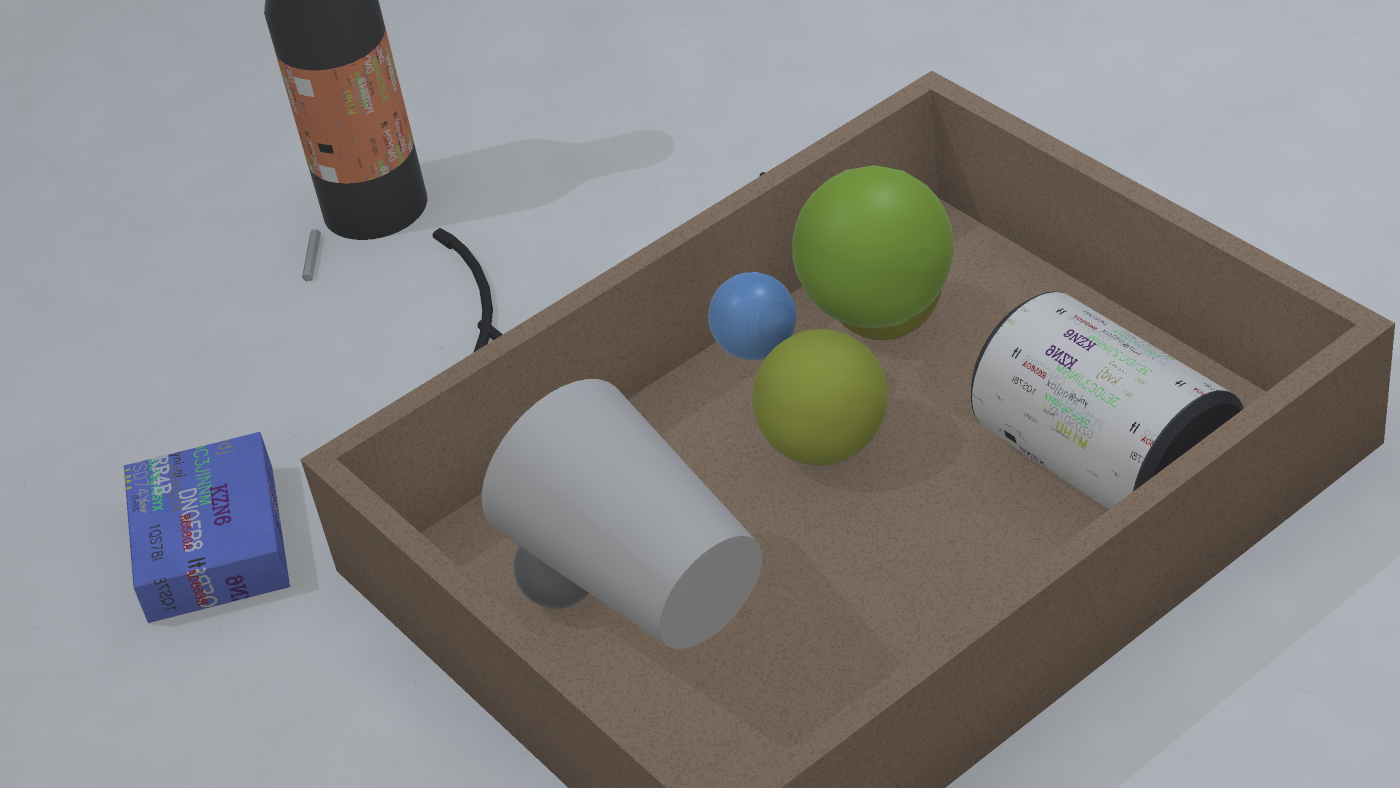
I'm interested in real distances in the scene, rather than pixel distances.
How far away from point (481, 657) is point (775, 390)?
194 millimetres

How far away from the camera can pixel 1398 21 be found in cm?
138.0

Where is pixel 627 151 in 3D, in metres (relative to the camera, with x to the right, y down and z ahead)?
(-0.041, -0.138, 1.379)

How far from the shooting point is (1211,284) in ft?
3.80

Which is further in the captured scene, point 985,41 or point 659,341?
point 985,41

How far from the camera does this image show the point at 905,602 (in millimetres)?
1095

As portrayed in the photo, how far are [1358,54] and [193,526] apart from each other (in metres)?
0.69

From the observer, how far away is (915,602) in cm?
109.5

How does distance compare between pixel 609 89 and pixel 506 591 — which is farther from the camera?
pixel 609 89

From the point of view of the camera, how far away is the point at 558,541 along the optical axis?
103.0 centimetres

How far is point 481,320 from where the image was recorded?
4.182 ft

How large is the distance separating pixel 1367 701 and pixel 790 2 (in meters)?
0.62

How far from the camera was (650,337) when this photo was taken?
3.964ft

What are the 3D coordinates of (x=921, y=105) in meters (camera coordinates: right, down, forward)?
(0.116, -0.150, 1.261)

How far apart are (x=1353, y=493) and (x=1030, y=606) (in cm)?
20.9

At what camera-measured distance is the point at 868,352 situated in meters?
1.14

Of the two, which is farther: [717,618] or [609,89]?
[609,89]
